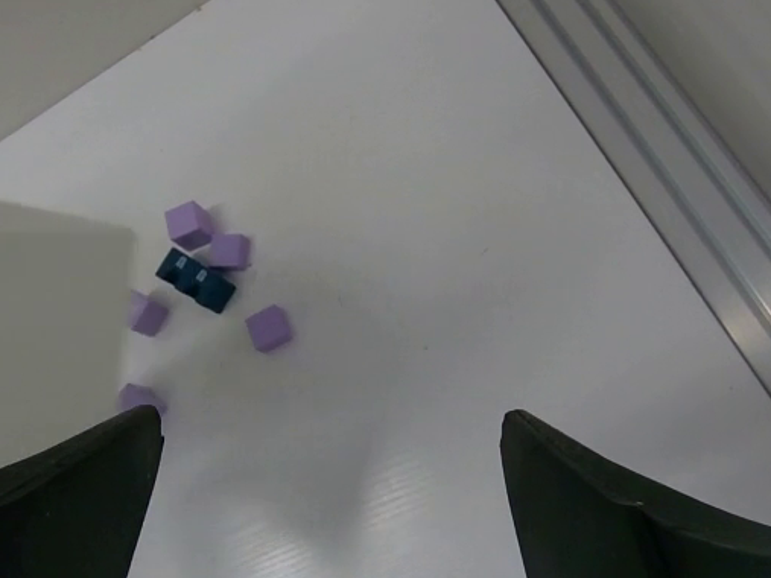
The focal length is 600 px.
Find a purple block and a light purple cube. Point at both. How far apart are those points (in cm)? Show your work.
Purple block: pixel (231, 247), depth ≈ 51.9 cm
Light purple cube: pixel (146, 312), depth ≈ 51.8 cm
Gap in the image plane ≈ 9.3 cm
Depth gap = 51.9 - 51.8 = 0.1 cm
Straight-line distance = √(gap in the image plane² + depth gap²) = √(9.3² + 0.1²) = 9.3 cm
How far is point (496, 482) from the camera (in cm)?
43.1
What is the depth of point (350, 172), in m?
0.515
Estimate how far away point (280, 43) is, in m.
0.563
